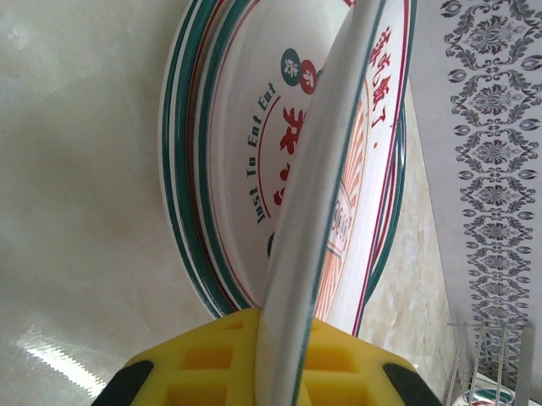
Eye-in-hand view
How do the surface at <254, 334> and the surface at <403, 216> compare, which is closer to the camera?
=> surface at <254, 334>
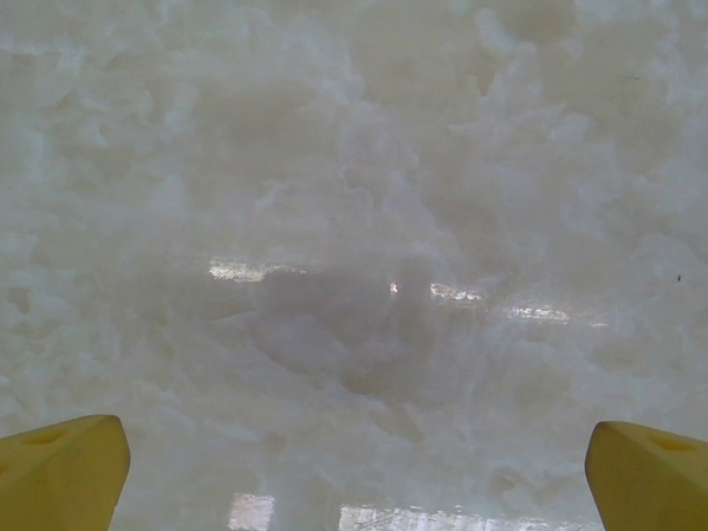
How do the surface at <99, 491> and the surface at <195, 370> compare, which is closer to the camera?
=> surface at <99, 491>
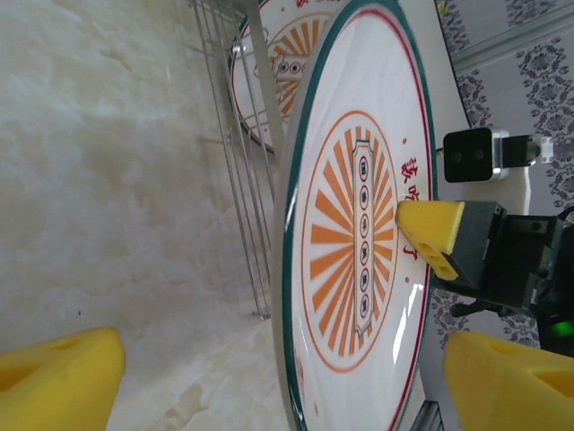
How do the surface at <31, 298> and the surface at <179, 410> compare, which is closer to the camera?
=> surface at <31, 298>
